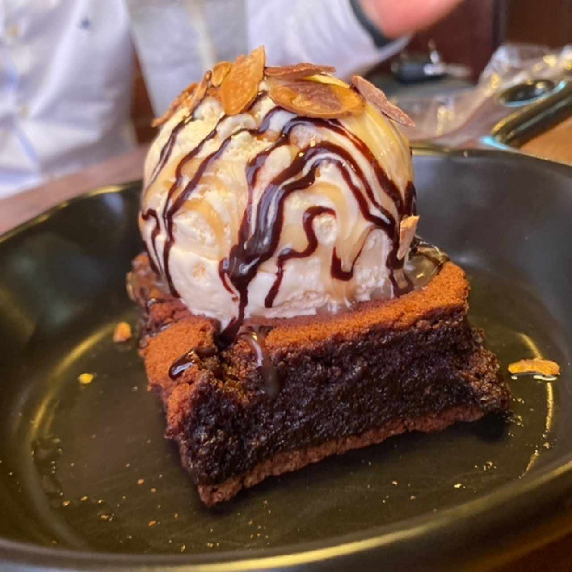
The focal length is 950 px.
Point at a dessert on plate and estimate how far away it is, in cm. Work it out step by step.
Pixel: (296, 281)
Edges: (241, 57), (337, 452)
Span in the image = sqrt((337 - 241)**2 + (452 - 57)**2) = 406 px
Real span ~ 9.2 cm
Depth = focal length * real span / span in the image = 950 * 9.2 / 406 = 21.5 cm
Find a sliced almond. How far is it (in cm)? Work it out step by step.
Pixel: (317, 99)
Edges: (269, 94), (363, 105)
Span in the image = sqrt((363 - 269)**2 + (105 - 94)**2) = 95 px
Real span ~ 2.1 cm
Depth = focal length * real span / span in the image = 950 * 2.1 / 95 = 21.0 cm
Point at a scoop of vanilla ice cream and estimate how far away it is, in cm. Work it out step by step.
Pixel: (230, 209)
Edges: (141, 212), (404, 198)
Span in the image = sqrt((404 - 141)**2 + (212 - 198)**2) = 263 px
Real span ~ 6.0 cm
Depth = focal length * real span / span in the image = 950 * 6.0 / 263 = 21.7 cm
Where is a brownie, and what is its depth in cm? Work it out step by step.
Pixel: (311, 380)
Edges: (151, 389), (497, 360)
Span in the image = sqrt((497 - 151)**2 + (389 - 360)**2) = 347 px
Real span ~ 7.9 cm
Depth = focal length * real span / span in the image = 950 * 7.9 / 347 = 21.6 cm
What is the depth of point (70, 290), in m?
0.281
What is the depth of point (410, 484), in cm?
20.5
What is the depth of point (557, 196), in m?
0.251
